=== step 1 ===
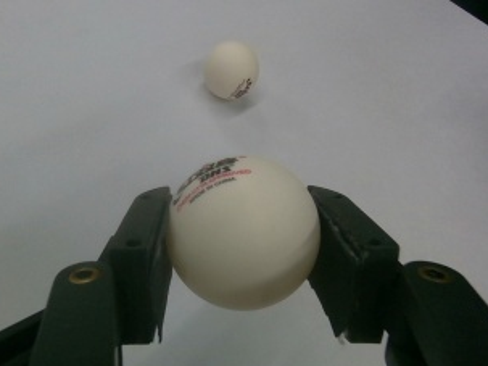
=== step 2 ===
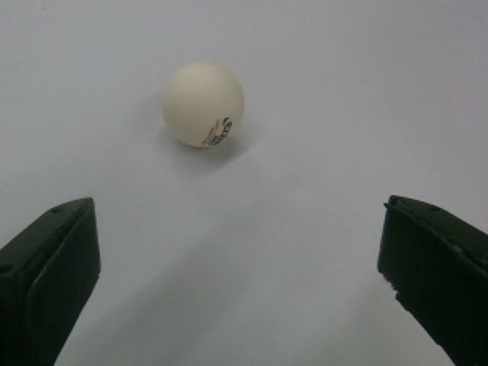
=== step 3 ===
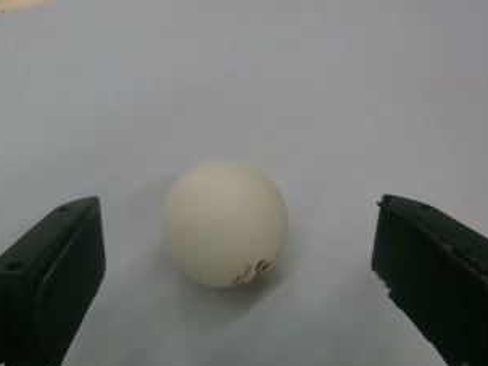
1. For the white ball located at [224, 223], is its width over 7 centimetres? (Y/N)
N
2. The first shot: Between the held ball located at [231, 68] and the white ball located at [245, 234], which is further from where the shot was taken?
The held ball
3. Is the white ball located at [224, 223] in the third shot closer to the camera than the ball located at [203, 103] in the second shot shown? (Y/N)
Y
